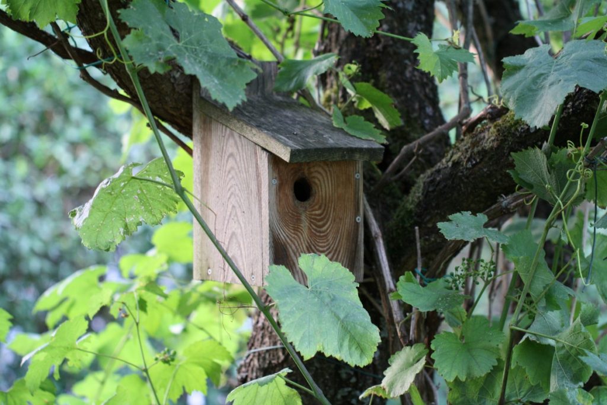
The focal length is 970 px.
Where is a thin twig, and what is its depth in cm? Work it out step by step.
Position in the image: (385, 271)
Opposite edges: (363, 196), (405, 345)
Size in the image = sqrt((405 - 363)**2 + (345 - 196)**2) = 155 px
True size ~ 20.5 cm
Depth = focal length * true size / size in the image = 970 * 20.5 / 155 = 128.3 cm
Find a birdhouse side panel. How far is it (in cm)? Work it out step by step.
Position in the image: (230, 202)
Opposite edges: (221, 124), (238, 282)
Size in the image = sqrt((238 - 221)**2 + (282 - 124)**2) = 159 px
True size ~ 20.6 cm
Depth = focal length * true size / size in the image = 970 * 20.6 / 159 = 125.7 cm
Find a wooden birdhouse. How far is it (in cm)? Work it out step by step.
Position in the image: (275, 184)
Opposite edges: (241, 104), (303, 281)
Size in the image = sqrt((303 - 241)**2 + (281 - 104)**2) = 188 px
True size ~ 24.0 cm
Depth = focal length * true size / size in the image = 970 * 24.0 / 188 = 123.8 cm
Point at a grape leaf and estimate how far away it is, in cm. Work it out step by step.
Position in the image: (323, 311)
Opposite edges: (281, 267), (370, 361)
Size in the image = sqrt((370 - 281)**2 + (361 - 267)**2) = 129 px
True size ~ 13.4 cm
Depth = focal length * true size / size in the image = 970 * 13.4 / 129 = 100.8 cm
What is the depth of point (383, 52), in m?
1.50
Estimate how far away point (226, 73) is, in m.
1.02
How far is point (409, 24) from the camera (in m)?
1.53
